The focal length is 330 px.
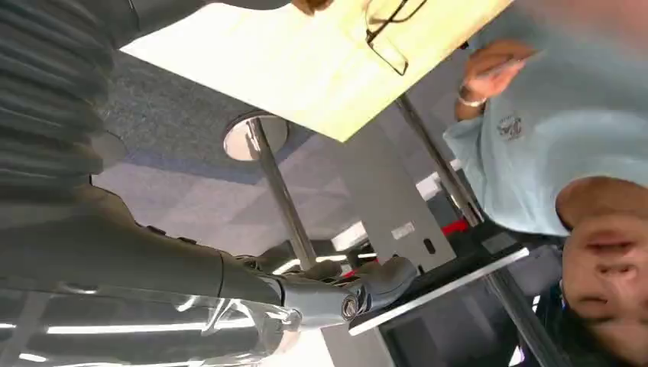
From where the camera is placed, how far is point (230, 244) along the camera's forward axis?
2916mm

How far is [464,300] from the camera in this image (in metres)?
3.402

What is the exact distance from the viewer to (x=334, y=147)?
4.025ft

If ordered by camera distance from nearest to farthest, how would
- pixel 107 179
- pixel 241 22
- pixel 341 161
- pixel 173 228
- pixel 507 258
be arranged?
pixel 241 22 → pixel 507 258 → pixel 341 161 → pixel 107 179 → pixel 173 228

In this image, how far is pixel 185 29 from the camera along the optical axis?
1.035 feet

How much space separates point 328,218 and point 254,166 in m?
1.419

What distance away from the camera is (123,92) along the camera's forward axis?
1239 millimetres

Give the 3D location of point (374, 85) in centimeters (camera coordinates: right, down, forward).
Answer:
(7.6, -15.4, 50.7)

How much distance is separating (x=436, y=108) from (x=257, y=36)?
2190mm

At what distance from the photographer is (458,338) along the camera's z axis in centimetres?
337.8

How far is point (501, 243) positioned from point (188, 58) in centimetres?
90.0

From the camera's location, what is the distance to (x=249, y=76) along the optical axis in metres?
0.397

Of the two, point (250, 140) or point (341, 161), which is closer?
point (341, 161)

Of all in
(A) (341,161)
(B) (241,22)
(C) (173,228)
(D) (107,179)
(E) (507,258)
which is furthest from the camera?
(C) (173,228)

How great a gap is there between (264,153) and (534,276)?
117.90 inches

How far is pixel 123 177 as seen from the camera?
1.656 m

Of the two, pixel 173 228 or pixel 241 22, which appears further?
pixel 173 228

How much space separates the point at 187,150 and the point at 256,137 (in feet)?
1.157

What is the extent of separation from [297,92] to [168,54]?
0.567 feet

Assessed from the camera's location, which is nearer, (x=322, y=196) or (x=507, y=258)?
(x=507, y=258)

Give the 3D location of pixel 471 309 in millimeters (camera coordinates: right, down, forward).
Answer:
(1503, 1264, 3366)

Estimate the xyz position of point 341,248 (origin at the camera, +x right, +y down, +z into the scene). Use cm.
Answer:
(21.1, 75.6, 397.6)

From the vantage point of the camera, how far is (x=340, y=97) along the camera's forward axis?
0.502 meters
